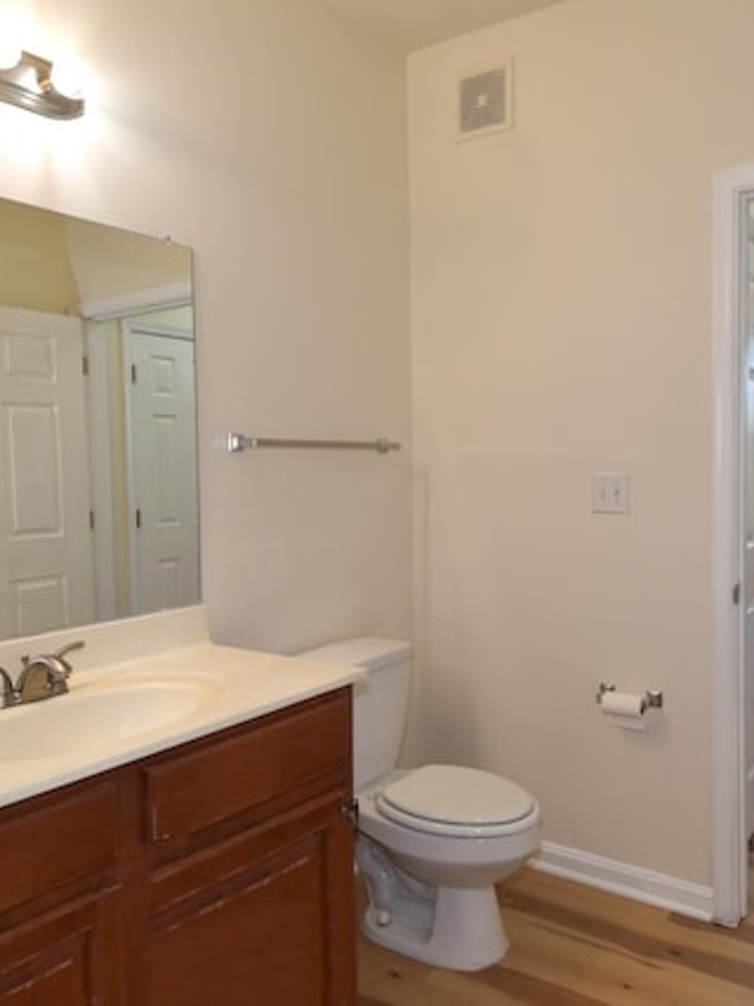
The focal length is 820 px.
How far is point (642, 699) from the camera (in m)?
2.387
